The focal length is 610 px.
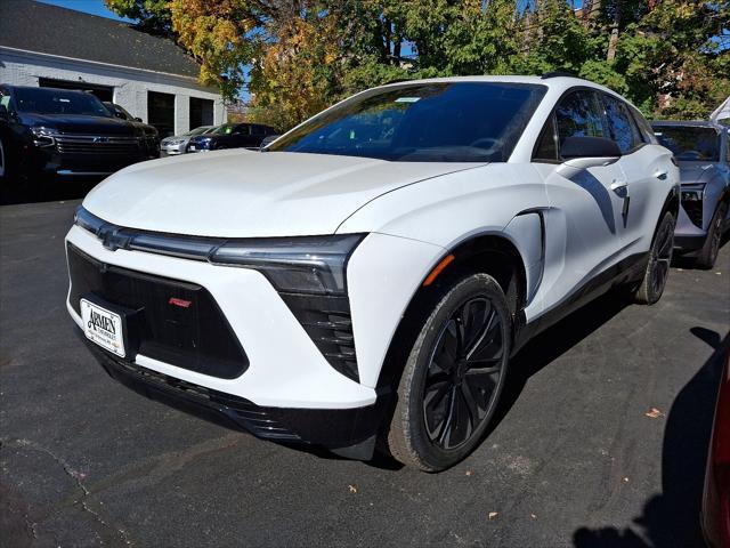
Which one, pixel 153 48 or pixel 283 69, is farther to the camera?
pixel 153 48

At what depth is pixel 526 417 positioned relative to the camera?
3072 millimetres

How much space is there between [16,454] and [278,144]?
212 cm

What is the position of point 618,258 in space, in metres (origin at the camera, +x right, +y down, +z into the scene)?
(1.58, -0.10, 3.77)

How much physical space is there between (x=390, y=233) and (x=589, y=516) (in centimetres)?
134

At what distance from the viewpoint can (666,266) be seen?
200 inches

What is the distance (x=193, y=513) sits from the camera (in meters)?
2.30

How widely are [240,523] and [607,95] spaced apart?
3.57 meters

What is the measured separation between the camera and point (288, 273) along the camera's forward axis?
1.93 m

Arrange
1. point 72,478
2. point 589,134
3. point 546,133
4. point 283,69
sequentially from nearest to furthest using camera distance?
point 72,478 < point 546,133 < point 589,134 < point 283,69

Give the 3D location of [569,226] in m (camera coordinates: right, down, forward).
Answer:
(1.01, -0.23, 2.98)

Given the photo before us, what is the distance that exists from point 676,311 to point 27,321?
16.3ft

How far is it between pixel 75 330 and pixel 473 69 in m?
9.88

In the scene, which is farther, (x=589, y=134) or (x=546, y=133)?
(x=589, y=134)

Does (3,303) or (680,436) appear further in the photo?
(3,303)

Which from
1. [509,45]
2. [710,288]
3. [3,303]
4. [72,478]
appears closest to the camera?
[72,478]

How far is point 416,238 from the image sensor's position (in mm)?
2057

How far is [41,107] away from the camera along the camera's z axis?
397 inches

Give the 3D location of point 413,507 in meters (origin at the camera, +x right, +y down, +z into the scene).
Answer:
(0.19, 0.90, 2.35)

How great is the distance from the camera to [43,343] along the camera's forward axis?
3.87 metres

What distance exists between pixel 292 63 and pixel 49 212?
9.02m

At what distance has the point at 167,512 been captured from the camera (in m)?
2.30

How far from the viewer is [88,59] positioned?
22.2m
